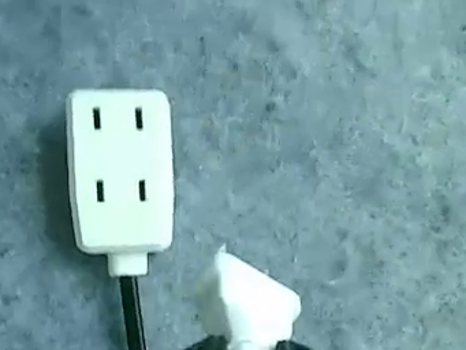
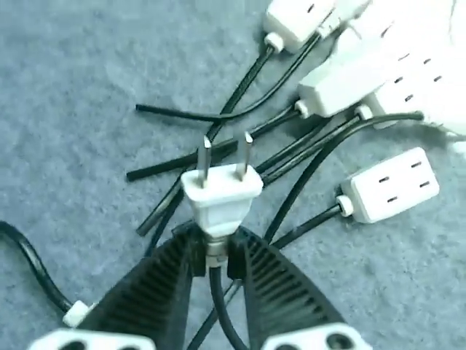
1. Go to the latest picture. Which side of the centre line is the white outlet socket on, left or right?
right
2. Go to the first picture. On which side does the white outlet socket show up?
left
